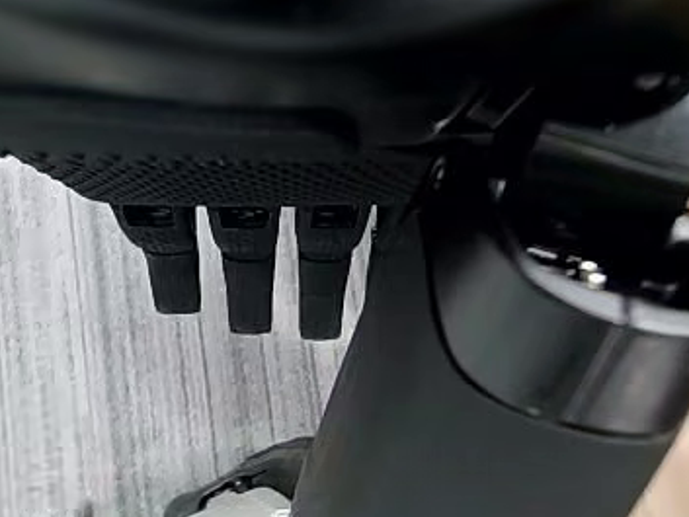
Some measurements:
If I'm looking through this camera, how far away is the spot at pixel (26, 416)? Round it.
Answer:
22 in
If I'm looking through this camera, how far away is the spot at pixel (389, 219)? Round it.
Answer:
3 in
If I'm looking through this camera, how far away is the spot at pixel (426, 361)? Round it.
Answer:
2 in
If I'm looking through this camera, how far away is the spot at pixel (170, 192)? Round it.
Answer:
3 in
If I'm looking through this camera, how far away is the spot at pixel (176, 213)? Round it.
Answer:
5 in
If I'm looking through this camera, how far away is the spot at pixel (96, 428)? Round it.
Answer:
22 in
